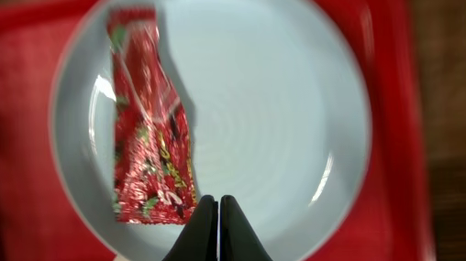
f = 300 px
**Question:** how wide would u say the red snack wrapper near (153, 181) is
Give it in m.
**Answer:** Something like 0.04 m.

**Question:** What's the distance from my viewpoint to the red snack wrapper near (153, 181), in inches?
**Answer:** Around 7 in.

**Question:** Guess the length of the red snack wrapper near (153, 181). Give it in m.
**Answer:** around 0.13 m

